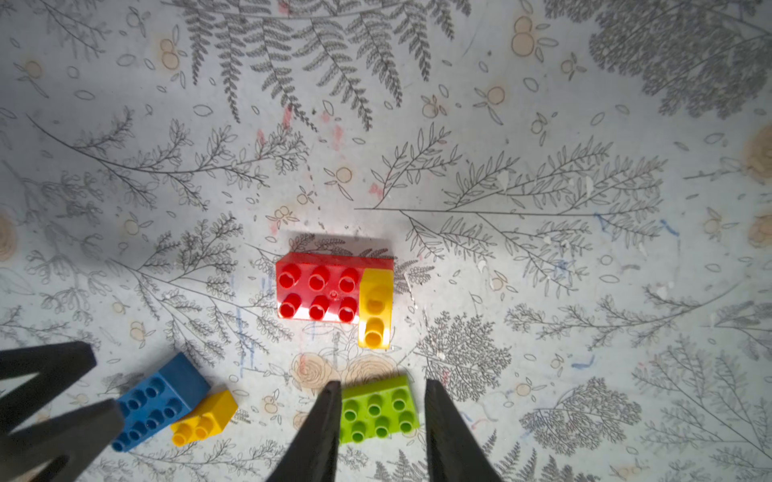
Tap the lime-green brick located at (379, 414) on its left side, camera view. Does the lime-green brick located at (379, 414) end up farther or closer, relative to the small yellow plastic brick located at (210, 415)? Farther
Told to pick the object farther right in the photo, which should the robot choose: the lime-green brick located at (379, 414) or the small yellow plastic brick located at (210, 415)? The lime-green brick
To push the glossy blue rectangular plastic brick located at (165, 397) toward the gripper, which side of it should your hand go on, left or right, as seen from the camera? Left
